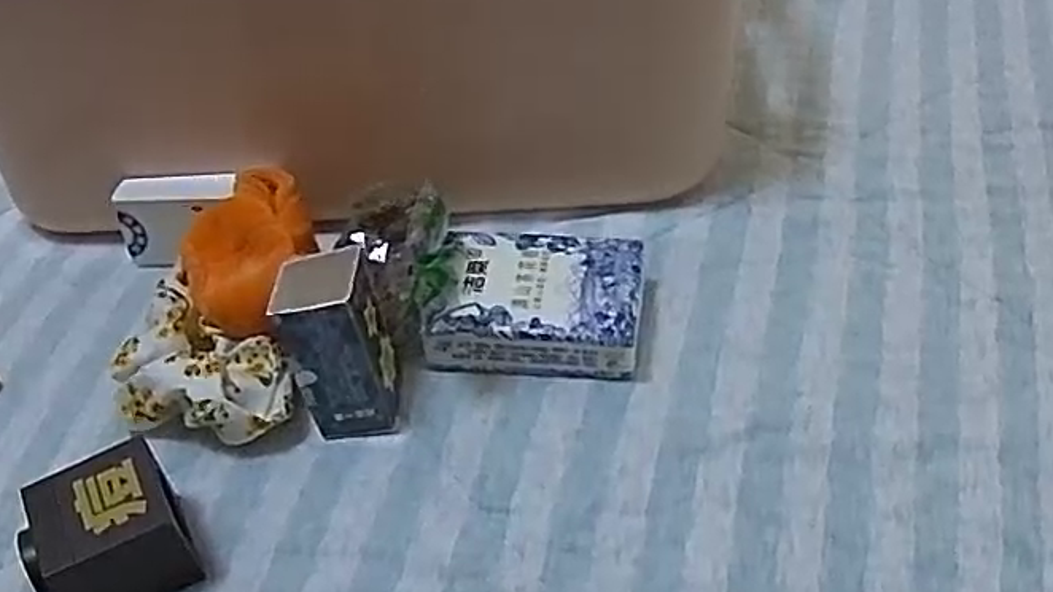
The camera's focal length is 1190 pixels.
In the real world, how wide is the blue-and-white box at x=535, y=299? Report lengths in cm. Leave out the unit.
6.0
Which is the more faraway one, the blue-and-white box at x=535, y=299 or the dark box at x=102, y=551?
blue-and-white box
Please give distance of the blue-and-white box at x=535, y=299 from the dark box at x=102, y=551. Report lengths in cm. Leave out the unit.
14.5
